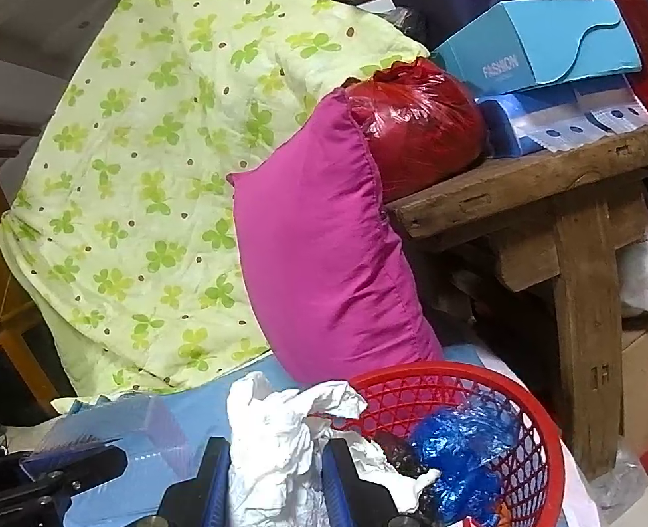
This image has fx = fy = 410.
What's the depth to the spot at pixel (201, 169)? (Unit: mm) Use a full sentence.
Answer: The z-distance from the camera to the spot at pixel (201, 169) is 1154 mm.
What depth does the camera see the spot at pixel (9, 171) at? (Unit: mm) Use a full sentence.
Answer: The range from the camera to the spot at pixel (9, 171) is 3469 mm.
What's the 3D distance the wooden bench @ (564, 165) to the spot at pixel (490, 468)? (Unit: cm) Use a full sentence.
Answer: The wooden bench @ (564, 165) and the spot at pixel (490, 468) sit about 33.4 cm from each other.
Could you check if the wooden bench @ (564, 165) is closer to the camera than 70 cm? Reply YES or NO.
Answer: YES.
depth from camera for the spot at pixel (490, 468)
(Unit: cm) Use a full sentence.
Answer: The spot at pixel (490, 468) is at a depth of 26.5 cm.
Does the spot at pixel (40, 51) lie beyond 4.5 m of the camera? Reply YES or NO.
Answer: NO.
